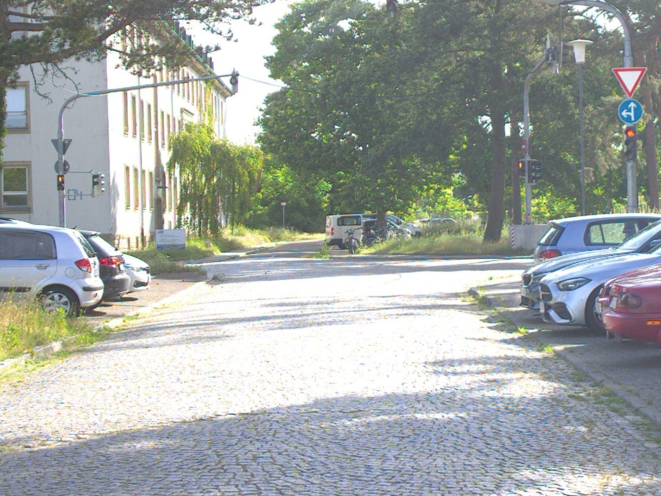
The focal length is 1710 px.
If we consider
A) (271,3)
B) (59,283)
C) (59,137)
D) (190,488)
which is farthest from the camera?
(59,137)

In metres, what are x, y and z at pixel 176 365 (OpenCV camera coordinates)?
(-1.62, 1.22, 18.14)

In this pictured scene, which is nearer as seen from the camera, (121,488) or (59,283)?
(121,488)

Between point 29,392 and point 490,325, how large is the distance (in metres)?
9.88

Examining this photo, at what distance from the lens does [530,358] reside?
18.8m

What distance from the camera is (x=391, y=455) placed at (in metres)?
10.9

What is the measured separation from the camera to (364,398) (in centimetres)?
1454

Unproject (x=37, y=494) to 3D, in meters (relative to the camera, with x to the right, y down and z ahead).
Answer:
(-1.64, 1.37, 9.69)

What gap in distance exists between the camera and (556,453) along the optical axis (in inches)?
441

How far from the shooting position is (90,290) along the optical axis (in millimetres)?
25926

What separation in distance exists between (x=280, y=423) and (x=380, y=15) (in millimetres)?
59934

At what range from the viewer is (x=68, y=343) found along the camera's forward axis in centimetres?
2169

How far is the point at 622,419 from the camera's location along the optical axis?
1341cm

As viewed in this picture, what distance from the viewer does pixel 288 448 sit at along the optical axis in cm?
1125

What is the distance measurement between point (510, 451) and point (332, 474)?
5.29 feet

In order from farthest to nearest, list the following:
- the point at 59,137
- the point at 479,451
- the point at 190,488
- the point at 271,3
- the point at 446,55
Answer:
1. the point at 59,137
2. the point at 446,55
3. the point at 271,3
4. the point at 479,451
5. the point at 190,488

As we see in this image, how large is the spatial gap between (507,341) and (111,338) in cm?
552

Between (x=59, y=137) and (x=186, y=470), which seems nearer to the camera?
(x=186, y=470)

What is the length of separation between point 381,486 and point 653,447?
2723mm

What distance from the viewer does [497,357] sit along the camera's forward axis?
18.5 metres

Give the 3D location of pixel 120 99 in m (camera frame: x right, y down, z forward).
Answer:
(-9.12, -6.42, 75.00)

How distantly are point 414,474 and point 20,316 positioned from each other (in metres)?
13.5
